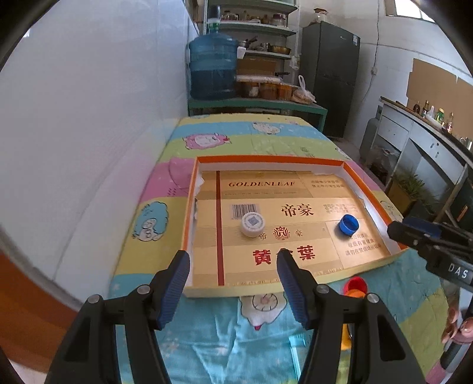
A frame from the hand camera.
Query: What does the white cap measure across?
Result: Approx. 29 millimetres
Query: How far are the white cap at (252, 224) and the tray at (296, 161) from each other?
Result: Approx. 177 millimetres
Query: Give the depth of the tray relative to the camera.
Result: Approx. 321 millimetres
